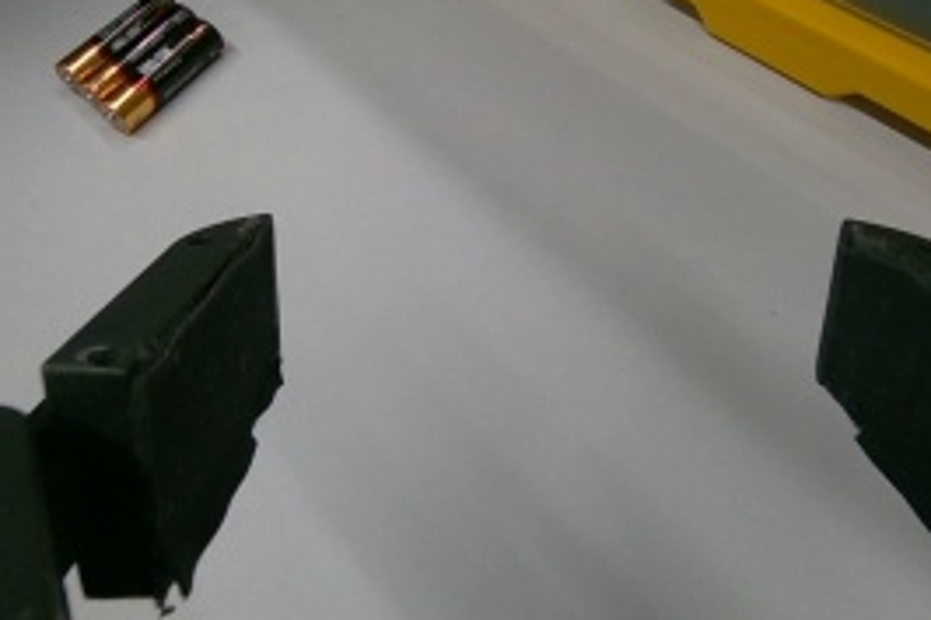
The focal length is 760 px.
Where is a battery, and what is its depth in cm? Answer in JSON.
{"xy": [190, 50], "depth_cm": 26.9}
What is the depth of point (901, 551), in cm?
16.5
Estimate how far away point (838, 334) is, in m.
0.10
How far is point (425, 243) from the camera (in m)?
0.23
